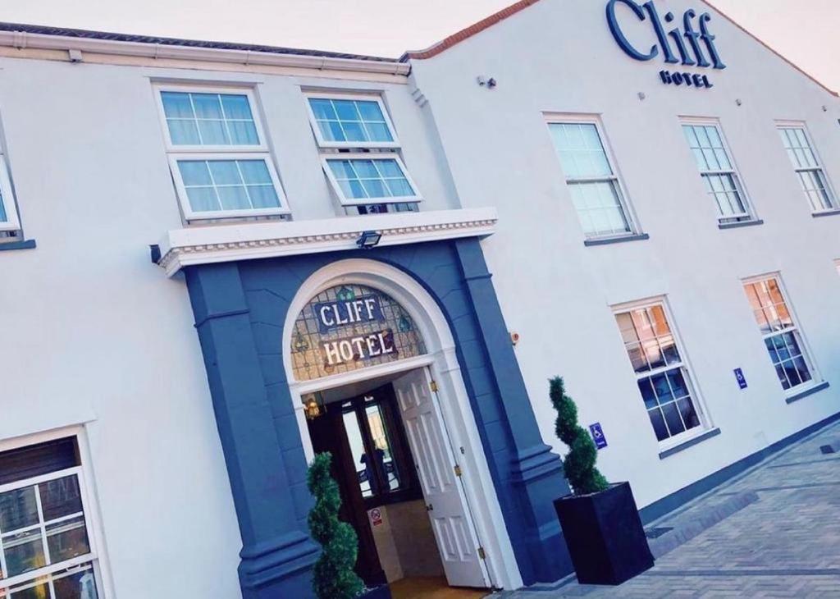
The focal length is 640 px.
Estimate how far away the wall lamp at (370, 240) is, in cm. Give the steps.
Endpoints: (356, 241), (381, 237)
Real size ~ 27.4 cm
Size in pixels = sqrt((381 - 356)**2 + (241 - 237)**2) = 25 px
Depth = focal length * real size / size in pixels = 640 * 27.4 / 25 = 701.4 cm
